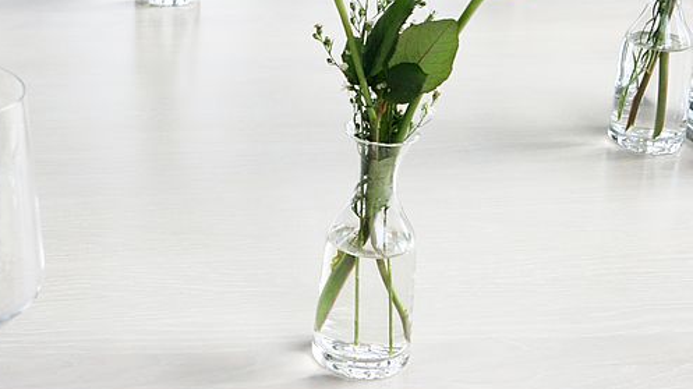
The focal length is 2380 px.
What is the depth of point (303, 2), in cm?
172.5
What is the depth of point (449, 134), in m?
1.50
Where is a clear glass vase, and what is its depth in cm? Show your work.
Position in the image: (367, 276)
Edges: (356, 377), (381, 145)
Size in the image = √((381 − 356)² + (377 − 145)²) = 233 px
True size ≈ 12.0 cm
Distance from the camera = focal length × true size / size in the image = 2380 × 12.0 / 233 = 122.6 cm
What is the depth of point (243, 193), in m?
1.41
